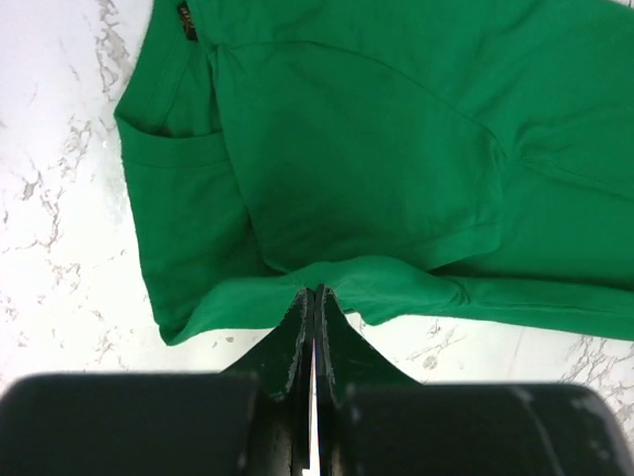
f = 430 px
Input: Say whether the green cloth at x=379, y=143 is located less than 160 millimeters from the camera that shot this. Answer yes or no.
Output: No.
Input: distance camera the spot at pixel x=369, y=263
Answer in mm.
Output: Approx. 254 millimeters.
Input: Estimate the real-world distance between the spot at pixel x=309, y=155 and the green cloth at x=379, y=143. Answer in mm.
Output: Approx. 46 millimeters.
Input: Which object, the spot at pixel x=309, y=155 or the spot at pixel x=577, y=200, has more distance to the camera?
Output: The spot at pixel x=577, y=200.
